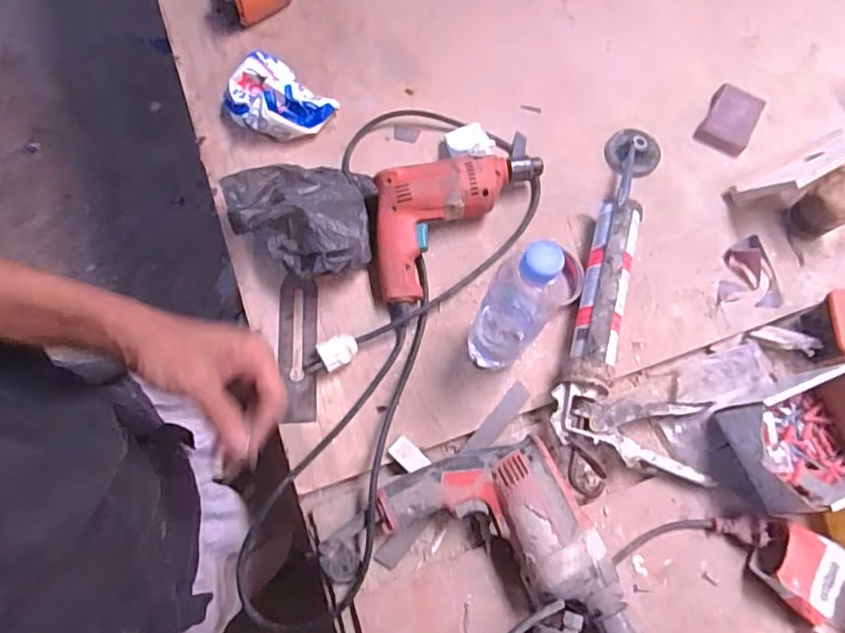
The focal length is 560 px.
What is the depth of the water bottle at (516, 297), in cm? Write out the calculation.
Edges: (559, 244), (475, 365)
Physical size: about 14.7 cm
Size in the image = sqrt((559 - 475)^2 + (365 - 244)^2) = 147 px
Depth = focal length * physical size / size in the image = 560 * 14.7 / 147 = 56.0 cm
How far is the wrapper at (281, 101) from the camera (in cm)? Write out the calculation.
Edges: (233, 72), (318, 133)
Physical size: about 14.0 cm
Size in the image = sqrt((318 - 233)^2 + (133 - 72)^2) = 105 px
Depth = focal length * physical size / size in the image = 560 * 14.0 / 105 = 74.7 cm
